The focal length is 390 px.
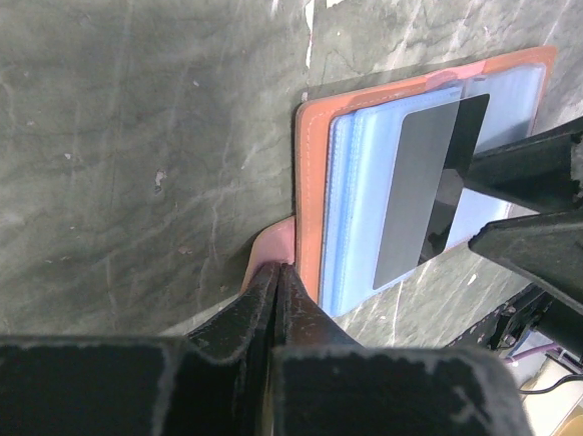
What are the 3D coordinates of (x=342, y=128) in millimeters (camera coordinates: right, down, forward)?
(16, -28, 125)

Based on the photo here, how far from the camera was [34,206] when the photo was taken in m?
0.092

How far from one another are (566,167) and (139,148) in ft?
0.601

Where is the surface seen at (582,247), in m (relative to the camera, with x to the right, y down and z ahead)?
(0.105, 0.011, 0.138)

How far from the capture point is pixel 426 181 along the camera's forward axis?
0.540 feet

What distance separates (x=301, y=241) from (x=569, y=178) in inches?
5.34

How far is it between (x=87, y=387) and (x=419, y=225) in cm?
16.5

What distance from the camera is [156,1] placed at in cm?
8.8

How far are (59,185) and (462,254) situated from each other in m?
0.239

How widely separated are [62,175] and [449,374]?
0.093 m

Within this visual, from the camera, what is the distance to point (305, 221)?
140mm

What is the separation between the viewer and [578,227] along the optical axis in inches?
5.26

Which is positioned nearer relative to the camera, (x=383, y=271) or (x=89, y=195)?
(x=89, y=195)

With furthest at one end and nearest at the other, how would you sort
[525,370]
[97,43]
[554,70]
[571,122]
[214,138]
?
[525,370] > [554,70] > [571,122] > [214,138] > [97,43]

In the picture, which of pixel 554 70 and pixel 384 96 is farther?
pixel 554 70

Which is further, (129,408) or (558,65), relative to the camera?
(558,65)

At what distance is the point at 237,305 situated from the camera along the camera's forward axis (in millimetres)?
100

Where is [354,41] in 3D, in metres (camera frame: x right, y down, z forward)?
(0.020, -0.056, 0.125)

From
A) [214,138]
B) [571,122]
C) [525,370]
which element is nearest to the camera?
[214,138]

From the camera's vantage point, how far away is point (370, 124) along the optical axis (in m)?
0.129

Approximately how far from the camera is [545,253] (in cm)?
14.3

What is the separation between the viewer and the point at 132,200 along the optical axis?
106 mm

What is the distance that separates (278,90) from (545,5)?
0.150 meters
